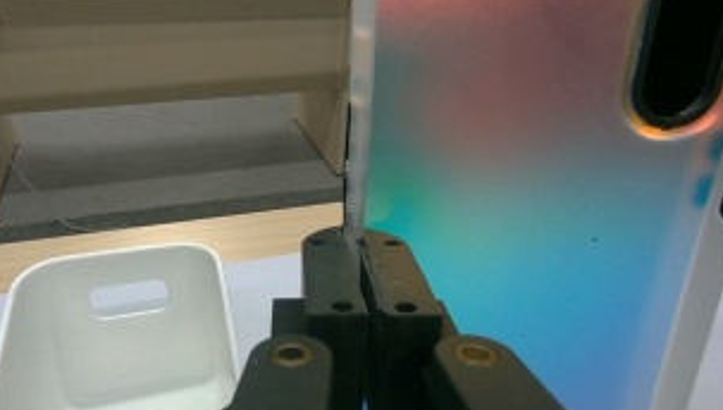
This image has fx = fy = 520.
[request] How far does the camera sit from pixel <256, 308>? Use a full sentence.
[reply] The distance from the camera to pixel <256, 308> is 36cm.
[request] How far does the camera sit from pixel <130, 103>? Use a full sentence.
[reply] The distance from the camera to pixel <130, 103> is 159cm.
[request] How far does the camera sit from pixel <68, 139>? Use a full sentence.
[reply] The distance from the camera to pixel <68, 139> is 207cm.
[request] How far does the camera sit from pixel <528, 239>? Use a full sentence.
[reply] The distance from the camera to pixel <528, 239> is 14cm.
[request] How far does the camera sit from pixel <184, 5>? Use a full sentence.
[reply] The distance from the camera to pixel <184, 5> is 151cm.
[request] How far does the camera sit from pixel <113, 170>? Use a full sentence.
[reply] The distance from the camera to pixel <113, 170> is 190cm.
[request] Checking: how far is pixel <36, 342> from my camera right now? Use a full sentence.
[reply] The camera sees pixel <36, 342> at a depth of 23cm.
